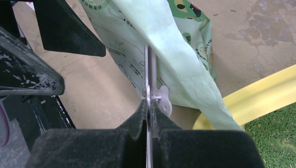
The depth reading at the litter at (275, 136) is 23.9 centimeters.
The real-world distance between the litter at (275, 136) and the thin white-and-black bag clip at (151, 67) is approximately 23.5 centimeters.
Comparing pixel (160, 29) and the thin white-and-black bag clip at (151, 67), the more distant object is the thin white-and-black bag clip at (151, 67).
